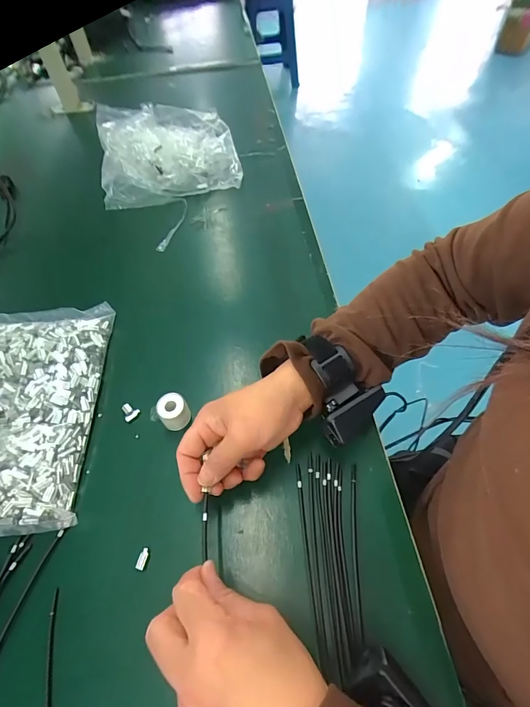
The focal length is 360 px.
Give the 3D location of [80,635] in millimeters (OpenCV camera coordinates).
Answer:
(-150, 230, 296)

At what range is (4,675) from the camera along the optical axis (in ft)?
0.935

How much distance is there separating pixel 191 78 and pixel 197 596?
100.7 cm

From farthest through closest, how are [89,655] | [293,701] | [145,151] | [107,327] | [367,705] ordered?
[145,151]
[107,327]
[89,655]
[367,705]
[293,701]

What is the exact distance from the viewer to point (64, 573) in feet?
1.057

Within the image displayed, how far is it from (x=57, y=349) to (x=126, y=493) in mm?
182

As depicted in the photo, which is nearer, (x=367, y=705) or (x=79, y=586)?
(x=367, y=705)

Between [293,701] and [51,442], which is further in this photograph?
[51,442]

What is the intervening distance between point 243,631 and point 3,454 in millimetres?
285

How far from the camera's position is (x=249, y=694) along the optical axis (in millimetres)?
192

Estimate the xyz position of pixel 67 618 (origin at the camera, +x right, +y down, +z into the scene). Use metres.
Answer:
(-0.165, 0.221, 0.303)

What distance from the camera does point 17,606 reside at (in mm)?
309

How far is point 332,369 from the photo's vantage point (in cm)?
32.3

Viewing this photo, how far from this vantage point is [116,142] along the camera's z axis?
63.2 centimetres

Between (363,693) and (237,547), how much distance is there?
0.140 metres

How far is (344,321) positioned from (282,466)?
157 mm

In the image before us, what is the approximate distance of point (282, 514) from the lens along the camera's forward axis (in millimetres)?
343

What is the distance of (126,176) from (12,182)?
0.246m

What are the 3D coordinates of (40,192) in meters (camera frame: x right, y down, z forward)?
(-0.429, -0.309, 0.695)

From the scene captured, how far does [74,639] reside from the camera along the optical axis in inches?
11.59

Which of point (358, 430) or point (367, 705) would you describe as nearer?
point (367, 705)

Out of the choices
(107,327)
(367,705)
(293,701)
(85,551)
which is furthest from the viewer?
(107,327)

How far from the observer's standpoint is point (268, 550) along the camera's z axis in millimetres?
325
